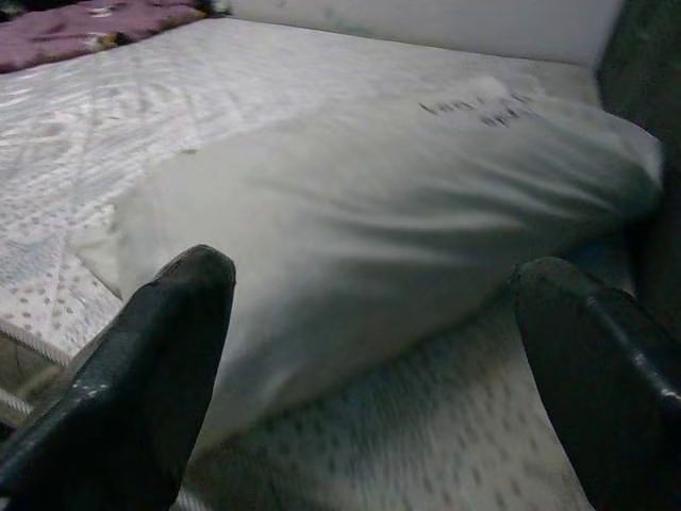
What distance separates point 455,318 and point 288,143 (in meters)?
0.228

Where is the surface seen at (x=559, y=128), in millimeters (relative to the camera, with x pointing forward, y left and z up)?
(469, -238, 132)

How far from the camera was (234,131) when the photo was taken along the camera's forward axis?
804 mm

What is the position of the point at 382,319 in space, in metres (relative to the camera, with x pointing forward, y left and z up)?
(0.335, -0.033, -0.053)

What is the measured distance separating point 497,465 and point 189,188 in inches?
13.50

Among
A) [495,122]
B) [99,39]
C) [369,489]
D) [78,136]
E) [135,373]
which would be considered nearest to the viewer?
[135,373]

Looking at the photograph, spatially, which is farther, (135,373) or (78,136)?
(78,136)

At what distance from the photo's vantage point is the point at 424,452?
333 mm

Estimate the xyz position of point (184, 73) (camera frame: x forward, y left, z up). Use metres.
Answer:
(1.062, 0.381, 0.432)

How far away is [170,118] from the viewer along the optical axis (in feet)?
2.770

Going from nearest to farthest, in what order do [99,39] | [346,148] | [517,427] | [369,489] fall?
[369,489]
[517,427]
[346,148]
[99,39]

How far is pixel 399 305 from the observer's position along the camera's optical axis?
13.44 inches

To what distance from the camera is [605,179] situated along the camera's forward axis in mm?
468

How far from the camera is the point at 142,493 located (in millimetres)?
62

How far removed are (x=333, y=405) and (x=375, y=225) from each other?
156 millimetres

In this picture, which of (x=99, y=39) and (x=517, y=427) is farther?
(x=99, y=39)

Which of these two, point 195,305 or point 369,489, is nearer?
point 195,305

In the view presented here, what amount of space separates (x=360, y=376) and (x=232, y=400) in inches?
5.48

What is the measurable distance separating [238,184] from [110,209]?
1.038 ft

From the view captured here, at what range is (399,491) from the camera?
1.021ft

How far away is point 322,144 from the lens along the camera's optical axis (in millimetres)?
406

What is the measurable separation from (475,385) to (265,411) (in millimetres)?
192

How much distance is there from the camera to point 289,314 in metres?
0.288
